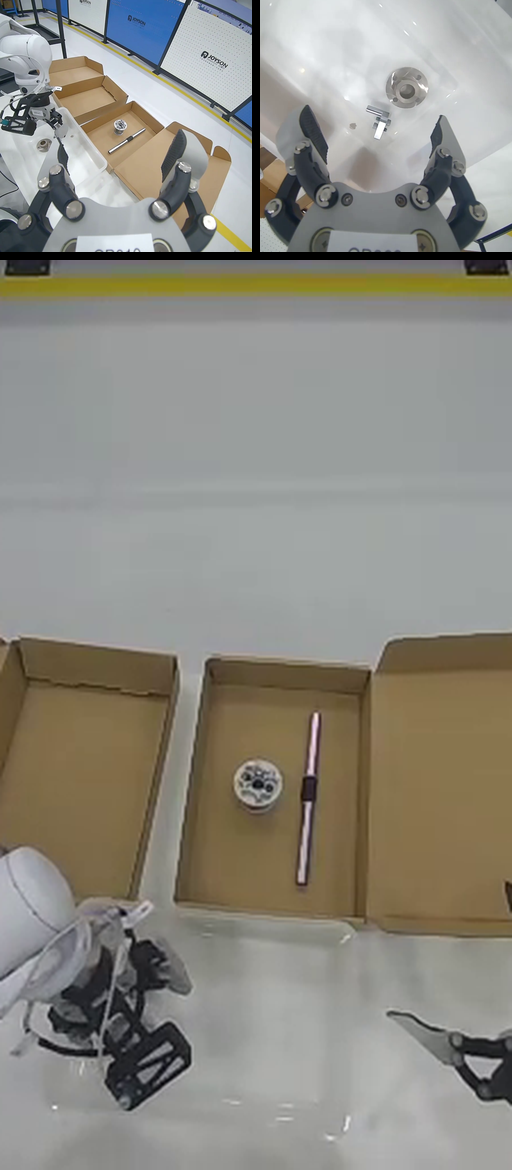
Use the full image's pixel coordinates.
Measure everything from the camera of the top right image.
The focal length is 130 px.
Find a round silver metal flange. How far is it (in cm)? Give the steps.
Pixel: (406, 91)
Edges: (386, 87), (428, 87)
Apparent size = 428 - 386 = 42 px
Physical size ≈ 5.5 cm
Depth = focal length · physical size / apparent size = 130 · 5.5 / 42 = 17.0 cm
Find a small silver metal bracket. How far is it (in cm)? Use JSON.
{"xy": [380, 123], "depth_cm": 19.3}
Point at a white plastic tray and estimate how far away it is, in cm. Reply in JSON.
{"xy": [494, 47], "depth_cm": 13.9}
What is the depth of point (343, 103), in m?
0.204
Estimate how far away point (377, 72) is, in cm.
17.8
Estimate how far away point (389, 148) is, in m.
0.222
